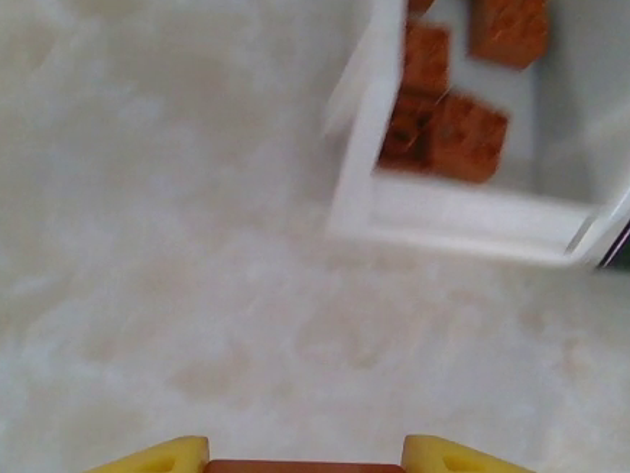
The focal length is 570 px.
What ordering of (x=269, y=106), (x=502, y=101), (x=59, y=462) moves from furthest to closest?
(x=502, y=101), (x=269, y=106), (x=59, y=462)

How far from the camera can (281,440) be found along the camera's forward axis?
0.23 m

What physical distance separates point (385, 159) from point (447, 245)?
0.04 metres

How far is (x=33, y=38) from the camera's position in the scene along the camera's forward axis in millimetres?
243

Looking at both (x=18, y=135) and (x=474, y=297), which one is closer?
(x=18, y=135)

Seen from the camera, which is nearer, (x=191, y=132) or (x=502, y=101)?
(x=191, y=132)

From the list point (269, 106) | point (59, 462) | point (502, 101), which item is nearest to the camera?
point (59, 462)

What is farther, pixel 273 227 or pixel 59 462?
pixel 273 227

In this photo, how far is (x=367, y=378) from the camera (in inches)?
9.62

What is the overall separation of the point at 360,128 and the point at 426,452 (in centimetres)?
13.5

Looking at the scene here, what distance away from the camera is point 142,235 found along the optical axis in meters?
0.24

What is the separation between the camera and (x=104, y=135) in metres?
0.24

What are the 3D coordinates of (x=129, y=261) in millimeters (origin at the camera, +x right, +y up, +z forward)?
(-76, -10, 232)

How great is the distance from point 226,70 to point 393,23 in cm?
9.5

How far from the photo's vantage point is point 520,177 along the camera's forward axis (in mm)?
281

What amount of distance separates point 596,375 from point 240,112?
0.21 m

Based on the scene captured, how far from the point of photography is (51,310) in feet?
0.72

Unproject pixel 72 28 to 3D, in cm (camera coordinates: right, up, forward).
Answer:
(-10.6, 9.1, 24.8)

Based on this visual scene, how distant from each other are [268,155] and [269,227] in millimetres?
33

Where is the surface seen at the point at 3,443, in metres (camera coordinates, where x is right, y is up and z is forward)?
(-0.117, -0.078, 0.206)

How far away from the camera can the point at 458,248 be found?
236mm

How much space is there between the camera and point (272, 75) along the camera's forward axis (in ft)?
0.87

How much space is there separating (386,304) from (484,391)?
60 mm
